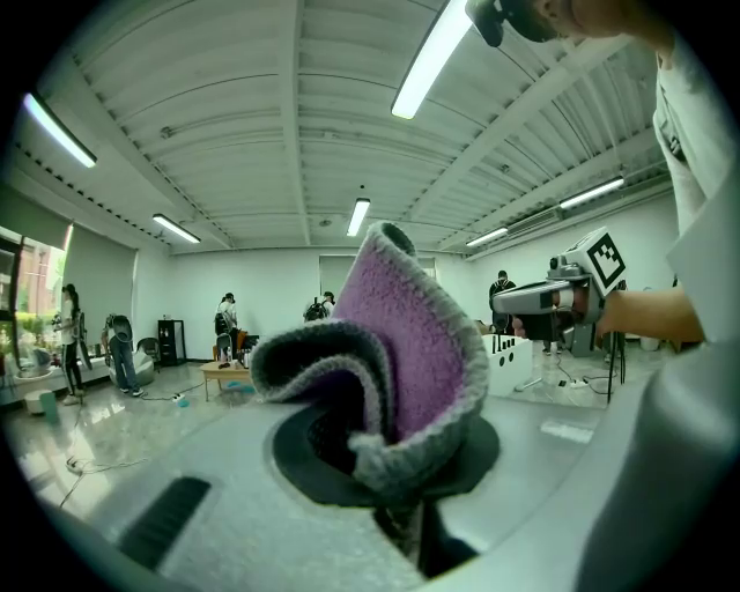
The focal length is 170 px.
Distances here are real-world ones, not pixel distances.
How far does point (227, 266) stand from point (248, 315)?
4.199 ft

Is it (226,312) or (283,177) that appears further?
(226,312)

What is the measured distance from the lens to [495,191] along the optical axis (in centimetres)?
240.3

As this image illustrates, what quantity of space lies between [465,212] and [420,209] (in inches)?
44.22

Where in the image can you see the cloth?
(399, 359)

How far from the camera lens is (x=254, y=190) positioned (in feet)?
6.682

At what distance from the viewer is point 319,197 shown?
2.512m

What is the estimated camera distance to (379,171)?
207.4cm

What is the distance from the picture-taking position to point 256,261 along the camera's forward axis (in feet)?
12.108

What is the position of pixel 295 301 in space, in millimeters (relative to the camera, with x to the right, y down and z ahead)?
(-1905, 266, 3953)

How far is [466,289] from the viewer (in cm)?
517.8

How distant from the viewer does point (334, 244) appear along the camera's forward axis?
4.195 metres

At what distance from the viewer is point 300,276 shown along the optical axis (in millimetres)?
4046

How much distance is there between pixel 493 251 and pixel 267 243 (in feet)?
19.339

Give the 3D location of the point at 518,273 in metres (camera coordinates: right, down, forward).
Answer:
(3.785, -0.439, 3.858)

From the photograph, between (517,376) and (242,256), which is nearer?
(517,376)

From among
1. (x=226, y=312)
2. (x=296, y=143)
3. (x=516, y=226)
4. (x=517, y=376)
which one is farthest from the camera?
(x=516, y=226)

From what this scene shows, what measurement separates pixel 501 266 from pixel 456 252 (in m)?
1.406
